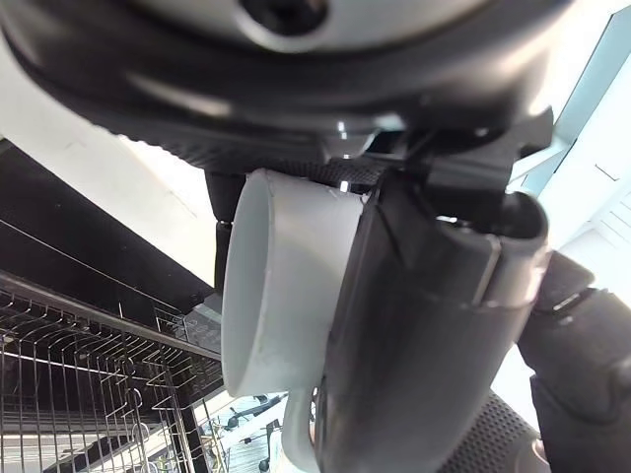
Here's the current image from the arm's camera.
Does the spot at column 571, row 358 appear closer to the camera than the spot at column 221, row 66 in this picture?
Nope.
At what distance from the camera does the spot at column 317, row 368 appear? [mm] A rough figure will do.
93 millimeters.
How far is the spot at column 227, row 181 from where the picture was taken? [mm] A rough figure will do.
123 millimeters.
